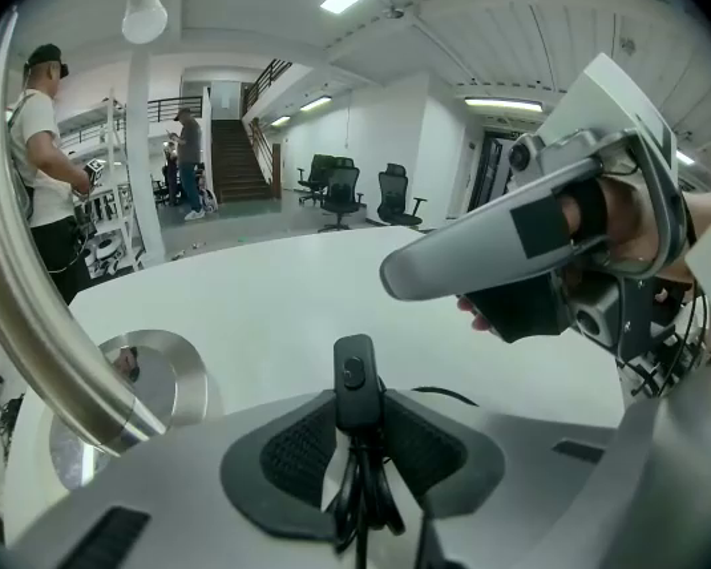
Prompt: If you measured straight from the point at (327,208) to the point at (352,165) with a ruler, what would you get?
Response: ~823 millimeters

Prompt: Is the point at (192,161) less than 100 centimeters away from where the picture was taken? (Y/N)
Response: N

